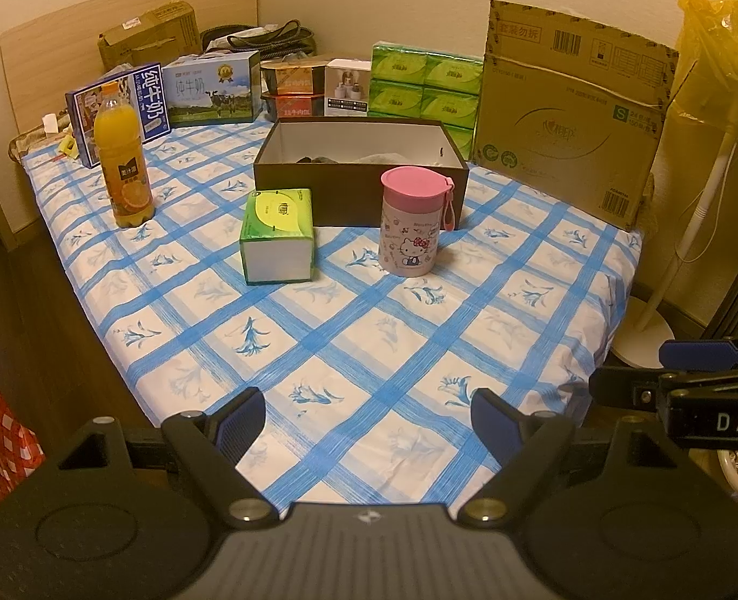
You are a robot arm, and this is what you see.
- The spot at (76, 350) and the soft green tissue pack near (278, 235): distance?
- Around 104.5 centimetres
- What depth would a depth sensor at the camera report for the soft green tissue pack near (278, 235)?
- Around 51.0 centimetres
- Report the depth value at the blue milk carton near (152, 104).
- Around 93.0 centimetres
